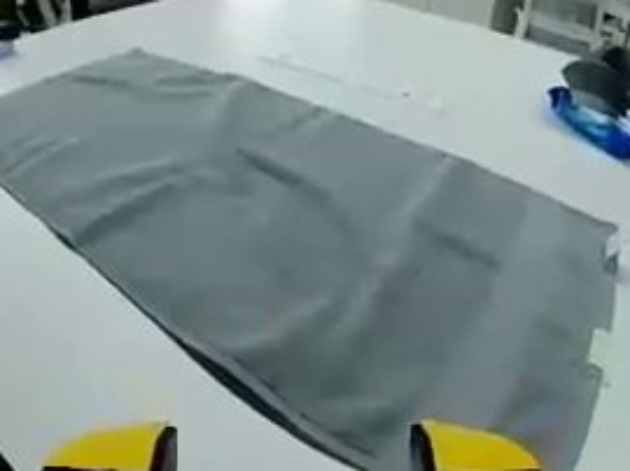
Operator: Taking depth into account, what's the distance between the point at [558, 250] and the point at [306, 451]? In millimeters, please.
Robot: 276 mm
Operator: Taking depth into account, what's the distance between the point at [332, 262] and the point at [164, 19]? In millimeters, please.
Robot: 738 mm
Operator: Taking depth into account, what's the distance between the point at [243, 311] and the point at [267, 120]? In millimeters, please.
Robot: 278 mm
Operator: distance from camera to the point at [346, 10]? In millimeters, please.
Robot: 1022 mm
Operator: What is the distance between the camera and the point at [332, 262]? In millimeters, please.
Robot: 347 mm
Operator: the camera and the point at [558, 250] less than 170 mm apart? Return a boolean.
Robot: false
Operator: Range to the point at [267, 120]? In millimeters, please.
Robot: 520 mm
